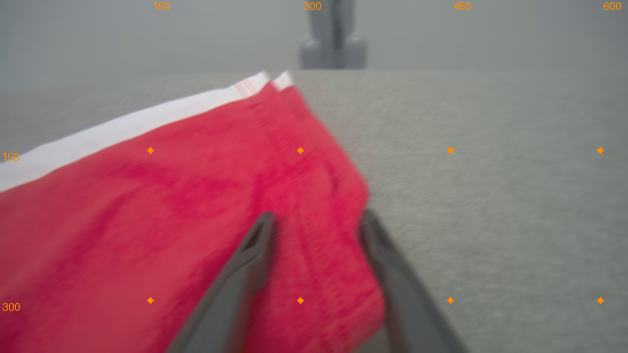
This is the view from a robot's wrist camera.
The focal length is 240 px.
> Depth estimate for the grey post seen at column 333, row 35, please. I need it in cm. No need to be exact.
39
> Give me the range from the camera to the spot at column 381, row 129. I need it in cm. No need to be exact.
13
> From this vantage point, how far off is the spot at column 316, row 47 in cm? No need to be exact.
41
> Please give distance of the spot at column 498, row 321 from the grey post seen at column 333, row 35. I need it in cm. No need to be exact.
44
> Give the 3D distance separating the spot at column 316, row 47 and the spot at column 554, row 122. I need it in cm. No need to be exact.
39
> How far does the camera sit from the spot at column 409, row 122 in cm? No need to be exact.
12
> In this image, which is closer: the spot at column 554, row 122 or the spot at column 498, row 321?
spot at column 498, row 321
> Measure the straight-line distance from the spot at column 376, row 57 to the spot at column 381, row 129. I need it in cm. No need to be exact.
36
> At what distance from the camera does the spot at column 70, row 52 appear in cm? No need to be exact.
52
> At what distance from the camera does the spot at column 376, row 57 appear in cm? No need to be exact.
41
